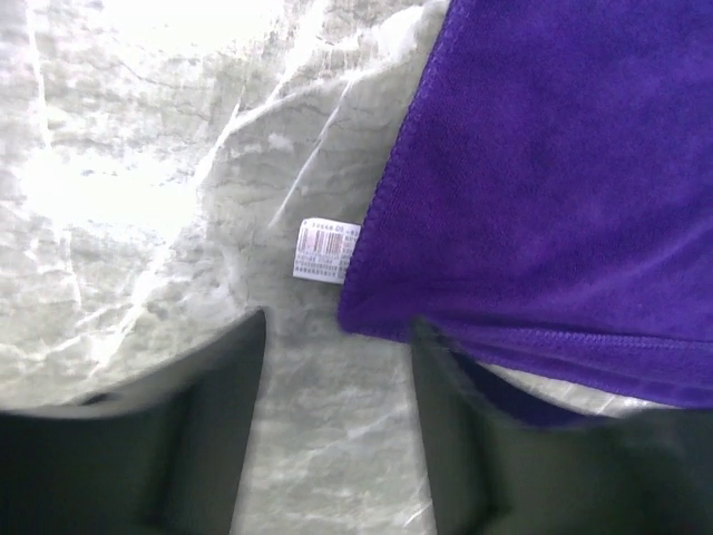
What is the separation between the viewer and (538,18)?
0.15 meters

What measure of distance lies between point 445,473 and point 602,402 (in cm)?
19.4

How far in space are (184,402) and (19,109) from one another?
4.67 inches

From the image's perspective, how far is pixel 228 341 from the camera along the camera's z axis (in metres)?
0.11

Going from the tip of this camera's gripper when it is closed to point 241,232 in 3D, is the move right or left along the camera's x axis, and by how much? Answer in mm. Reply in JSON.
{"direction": "left", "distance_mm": 36}

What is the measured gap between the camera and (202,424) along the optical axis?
0.277 feet

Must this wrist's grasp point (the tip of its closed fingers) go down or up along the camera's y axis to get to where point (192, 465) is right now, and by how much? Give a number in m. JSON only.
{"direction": "down", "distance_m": 0.018}

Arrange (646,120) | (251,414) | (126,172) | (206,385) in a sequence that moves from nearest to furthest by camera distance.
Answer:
(206,385), (251,414), (126,172), (646,120)

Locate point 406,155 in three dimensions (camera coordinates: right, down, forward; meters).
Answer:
(0.019, -0.042, 0.160)

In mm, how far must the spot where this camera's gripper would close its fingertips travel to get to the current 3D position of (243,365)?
44

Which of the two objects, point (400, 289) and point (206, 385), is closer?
point (206, 385)

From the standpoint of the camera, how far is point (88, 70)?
0.13 m

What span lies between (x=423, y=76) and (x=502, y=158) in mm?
43

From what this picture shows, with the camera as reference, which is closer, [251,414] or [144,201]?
[251,414]

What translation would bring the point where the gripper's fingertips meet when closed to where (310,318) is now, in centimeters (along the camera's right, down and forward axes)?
(-1.3, 0.2, 3.1)

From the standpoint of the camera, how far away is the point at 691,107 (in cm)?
17.1

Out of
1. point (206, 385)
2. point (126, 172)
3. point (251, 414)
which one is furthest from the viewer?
point (126, 172)

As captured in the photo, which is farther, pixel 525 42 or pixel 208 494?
pixel 525 42

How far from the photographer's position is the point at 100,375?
172 mm

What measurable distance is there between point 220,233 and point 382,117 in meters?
0.07

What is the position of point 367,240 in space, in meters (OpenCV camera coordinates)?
(0.005, -0.012, 0.168)

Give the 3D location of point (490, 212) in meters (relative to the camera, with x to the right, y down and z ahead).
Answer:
(0.054, -0.023, 0.172)

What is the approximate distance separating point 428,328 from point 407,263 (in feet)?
0.17

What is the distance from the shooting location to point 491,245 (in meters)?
0.18

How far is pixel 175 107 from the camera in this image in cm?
14.2

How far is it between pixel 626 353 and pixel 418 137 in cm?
15.6

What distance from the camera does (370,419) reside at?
207mm
